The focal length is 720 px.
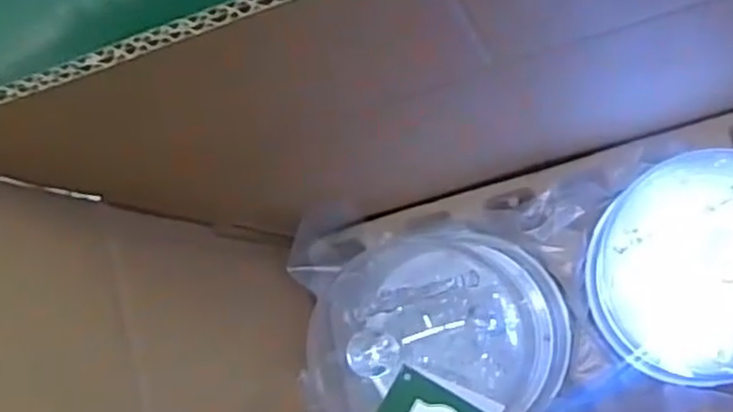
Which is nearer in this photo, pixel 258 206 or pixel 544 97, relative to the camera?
pixel 258 206

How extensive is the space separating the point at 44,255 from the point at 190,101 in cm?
11.8

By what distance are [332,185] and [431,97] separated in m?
0.094

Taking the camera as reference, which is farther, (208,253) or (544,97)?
(544,97)

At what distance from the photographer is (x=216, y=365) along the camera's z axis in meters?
0.423

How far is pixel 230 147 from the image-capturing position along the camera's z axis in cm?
44.3

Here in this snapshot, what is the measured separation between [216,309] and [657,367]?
293 millimetres

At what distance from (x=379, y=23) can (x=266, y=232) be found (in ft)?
0.504

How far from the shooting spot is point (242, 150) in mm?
448

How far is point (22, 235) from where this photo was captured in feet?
1.070

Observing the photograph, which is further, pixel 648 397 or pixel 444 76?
pixel 444 76

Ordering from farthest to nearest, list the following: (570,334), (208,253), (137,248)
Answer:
(570,334) → (208,253) → (137,248)

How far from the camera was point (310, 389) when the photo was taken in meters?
0.482

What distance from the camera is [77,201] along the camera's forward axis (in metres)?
0.357

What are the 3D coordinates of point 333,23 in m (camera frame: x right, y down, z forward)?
(-0.018, -0.112, 0.471)

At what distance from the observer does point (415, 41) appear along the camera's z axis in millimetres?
501

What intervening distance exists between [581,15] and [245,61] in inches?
9.38

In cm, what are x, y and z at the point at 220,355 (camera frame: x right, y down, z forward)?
(-8.1, 8.6, 42.9)

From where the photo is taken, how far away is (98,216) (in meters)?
0.366

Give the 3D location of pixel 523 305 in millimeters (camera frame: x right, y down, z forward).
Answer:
(109, 69, 487)

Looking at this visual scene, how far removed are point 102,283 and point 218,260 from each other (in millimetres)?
92

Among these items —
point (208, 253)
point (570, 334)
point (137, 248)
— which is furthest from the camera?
point (570, 334)

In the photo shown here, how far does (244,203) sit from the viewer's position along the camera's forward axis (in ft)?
1.502
